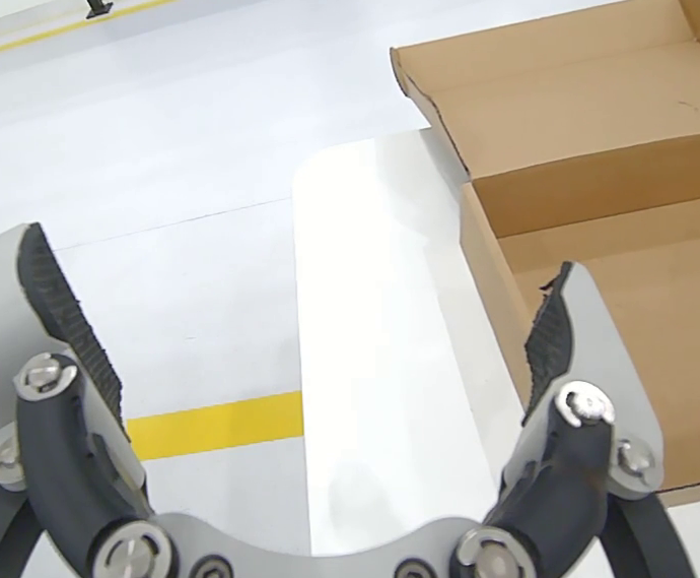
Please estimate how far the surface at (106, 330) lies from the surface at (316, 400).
around 1.12 m
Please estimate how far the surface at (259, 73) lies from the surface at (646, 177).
around 1.84 m
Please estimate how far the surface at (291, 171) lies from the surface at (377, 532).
around 1.36 m
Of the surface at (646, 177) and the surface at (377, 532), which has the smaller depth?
the surface at (377, 532)
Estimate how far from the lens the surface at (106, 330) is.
around 1.27 m
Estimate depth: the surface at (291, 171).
around 1.53 m
